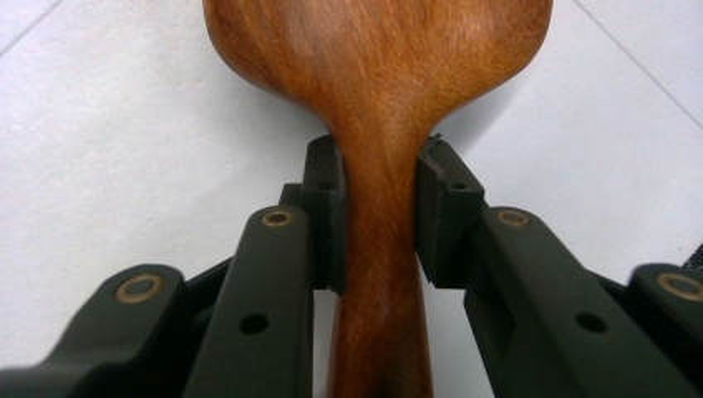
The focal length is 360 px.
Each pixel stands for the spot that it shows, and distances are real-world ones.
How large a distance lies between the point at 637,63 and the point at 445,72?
0.086 metres

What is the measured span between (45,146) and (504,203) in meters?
0.144

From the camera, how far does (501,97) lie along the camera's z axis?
11.7 cm

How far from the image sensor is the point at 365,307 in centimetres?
8.6

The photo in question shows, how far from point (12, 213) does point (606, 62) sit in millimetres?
194

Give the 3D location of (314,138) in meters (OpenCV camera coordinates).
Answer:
(-0.012, -0.019, 0.113)

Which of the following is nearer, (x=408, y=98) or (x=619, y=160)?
(x=408, y=98)

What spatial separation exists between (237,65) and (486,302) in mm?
75

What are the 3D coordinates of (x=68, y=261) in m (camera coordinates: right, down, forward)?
(-0.086, 0.019, 0.108)

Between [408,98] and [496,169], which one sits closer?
[408,98]

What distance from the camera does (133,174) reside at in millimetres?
110

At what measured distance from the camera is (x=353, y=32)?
77 millimetres

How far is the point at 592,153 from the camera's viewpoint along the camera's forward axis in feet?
0.389

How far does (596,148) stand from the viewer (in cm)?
11.9

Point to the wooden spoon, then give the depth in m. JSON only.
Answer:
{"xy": [377, 100], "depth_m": 0.082}

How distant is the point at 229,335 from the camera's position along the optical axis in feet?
0.166

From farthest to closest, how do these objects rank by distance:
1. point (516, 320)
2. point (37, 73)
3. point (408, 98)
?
1. point (37, 73)
2. point (408, 98)
3. point (516, 320)

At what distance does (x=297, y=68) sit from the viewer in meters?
0.078
